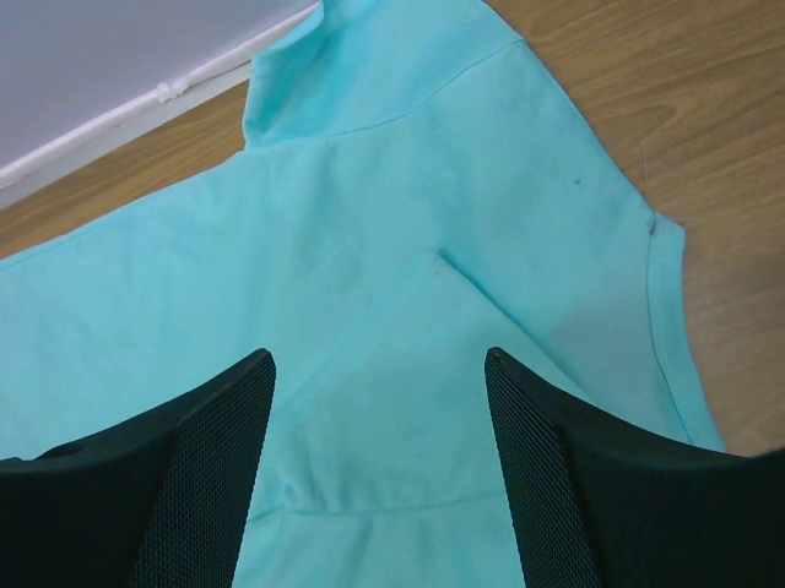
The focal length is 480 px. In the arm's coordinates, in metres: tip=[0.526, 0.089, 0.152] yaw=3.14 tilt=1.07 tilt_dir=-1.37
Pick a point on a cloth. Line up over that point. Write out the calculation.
Cloth: pixel (421, 211)
Spot straight below the gripper: (465, 366)
Offset right in the image: about -0.022 m
Offset up in the image: about 0.091 m
Image right, in the arm's axes = (cos(yaw), sin(yaw)) = (cos(3.14), sin(3.14)) = (-1.000, 0.002)
Image up, in the arm's axes = (-sin(yaw), cos(yaw)) = (-0.002, -1.000)
Move = offset right * image right + offset up * image up = -0.022 * (-1.000, 0.002) + 0.091 * (-0.002, -1.000) = (0.022, -0.091) m
New position = tip + move = (0.526, 0.089) + (0.022, -0.091) = (0.548, -0.002) m
Length of the move = sqrt(0.022^2 + (-0.091)^2) = 0.094 m
Lined up to begin with (within 0.02 m)? 0.094 >= 0.02, so no
